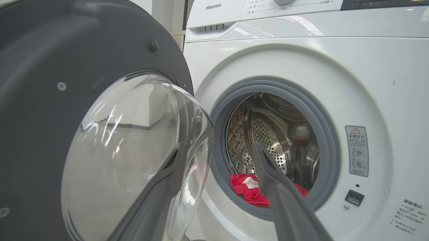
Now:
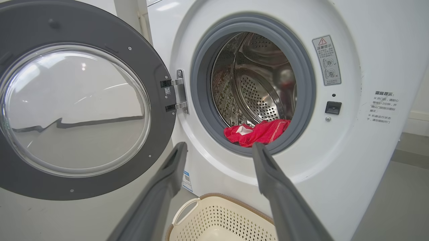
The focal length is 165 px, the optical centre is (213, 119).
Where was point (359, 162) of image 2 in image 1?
out of view
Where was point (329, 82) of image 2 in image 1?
[355, 171]
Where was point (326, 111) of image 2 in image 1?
[346, 199]
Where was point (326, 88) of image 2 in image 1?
[351, 176]
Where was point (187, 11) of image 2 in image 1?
[222, 60]
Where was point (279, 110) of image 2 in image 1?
[288, 163]
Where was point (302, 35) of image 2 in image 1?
[336, 118]
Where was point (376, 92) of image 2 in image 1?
[405, 200]
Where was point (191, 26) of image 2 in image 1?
[223, 73]
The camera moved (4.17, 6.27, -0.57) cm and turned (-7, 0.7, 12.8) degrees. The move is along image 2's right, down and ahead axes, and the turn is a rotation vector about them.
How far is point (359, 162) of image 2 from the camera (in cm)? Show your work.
Match in image 1: out of view, so can't triangulate
Estimated depth ~ 26.4 cm
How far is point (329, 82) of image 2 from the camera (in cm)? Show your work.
Match in image 1: (355, 171)
Lens distortion: too large to triangulate
Estimated depth ~ 27.1 cm
